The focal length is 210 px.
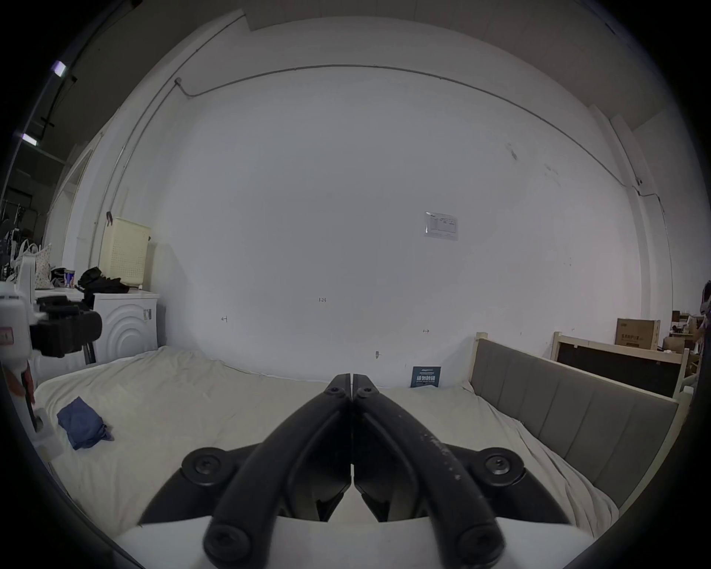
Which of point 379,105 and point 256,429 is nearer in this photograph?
point 256,429

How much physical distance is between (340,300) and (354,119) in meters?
1.291

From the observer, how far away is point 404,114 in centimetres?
121.5

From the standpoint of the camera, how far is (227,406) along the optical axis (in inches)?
24.96

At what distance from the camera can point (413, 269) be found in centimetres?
116.7

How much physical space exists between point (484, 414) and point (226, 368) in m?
1.322

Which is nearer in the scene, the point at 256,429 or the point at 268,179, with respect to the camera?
the point at 256,429

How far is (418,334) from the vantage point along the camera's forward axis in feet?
3.759

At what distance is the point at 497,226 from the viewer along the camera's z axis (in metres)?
1.173

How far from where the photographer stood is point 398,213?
46.65 inches

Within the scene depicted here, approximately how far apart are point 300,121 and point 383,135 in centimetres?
62.7

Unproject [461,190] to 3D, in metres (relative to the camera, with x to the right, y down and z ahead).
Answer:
(0.703, -0.628, 1.188)

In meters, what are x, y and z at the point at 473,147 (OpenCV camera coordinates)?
(0.893, -1.042, 1.203)

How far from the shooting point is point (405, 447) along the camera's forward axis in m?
0.051

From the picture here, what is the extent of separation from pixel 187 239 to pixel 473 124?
2.404m

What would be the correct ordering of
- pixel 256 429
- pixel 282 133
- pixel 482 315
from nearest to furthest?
pixel 256 429 → pixel 482 315 → pixel 282 133

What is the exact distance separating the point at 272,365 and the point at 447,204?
1.461 metres

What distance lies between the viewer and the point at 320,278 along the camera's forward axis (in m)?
1.171

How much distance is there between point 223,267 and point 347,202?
2.916ft

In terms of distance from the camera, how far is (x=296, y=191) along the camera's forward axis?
119.9cm

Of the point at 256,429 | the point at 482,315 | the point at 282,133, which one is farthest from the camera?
the point at 282,133

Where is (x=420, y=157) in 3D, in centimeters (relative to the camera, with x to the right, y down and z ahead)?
(43.3, -85.3, 120.0)
